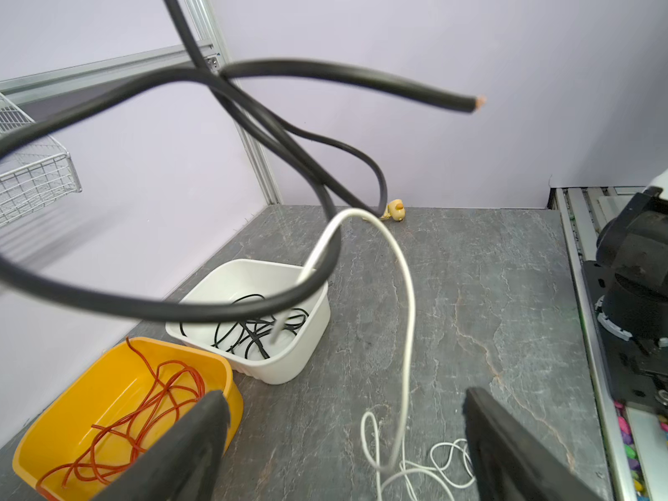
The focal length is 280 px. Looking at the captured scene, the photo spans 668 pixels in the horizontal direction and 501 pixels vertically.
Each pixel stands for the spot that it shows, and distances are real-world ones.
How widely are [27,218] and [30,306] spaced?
133mm

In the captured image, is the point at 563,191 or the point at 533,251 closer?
the point at 533,251

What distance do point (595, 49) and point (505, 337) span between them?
43.8 centimetres

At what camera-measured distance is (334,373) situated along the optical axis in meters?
0.374

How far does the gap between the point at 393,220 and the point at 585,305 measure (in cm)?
34.7

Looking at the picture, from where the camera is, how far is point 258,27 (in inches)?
24.16

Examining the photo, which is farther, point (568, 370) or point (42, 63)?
point (42, 63)

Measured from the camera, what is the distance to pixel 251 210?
0.845m

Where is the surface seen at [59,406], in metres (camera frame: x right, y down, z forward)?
(-0.352, 0.187, 0.372)

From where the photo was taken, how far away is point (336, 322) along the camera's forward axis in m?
0.438

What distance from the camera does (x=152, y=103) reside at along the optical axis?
59.2 cm

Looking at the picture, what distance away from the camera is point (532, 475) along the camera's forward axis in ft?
0.204

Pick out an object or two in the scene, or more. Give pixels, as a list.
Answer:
- loose black cable [63, 294]
- white cable [411, 304]

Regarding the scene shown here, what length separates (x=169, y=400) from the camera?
401 mm

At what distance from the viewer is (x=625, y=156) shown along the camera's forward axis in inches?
18.93

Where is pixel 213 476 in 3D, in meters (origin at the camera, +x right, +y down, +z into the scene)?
(-0.037, 0.065, 0.088)

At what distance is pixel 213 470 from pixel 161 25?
2.551 feet

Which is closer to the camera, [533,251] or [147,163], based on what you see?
[533,251]
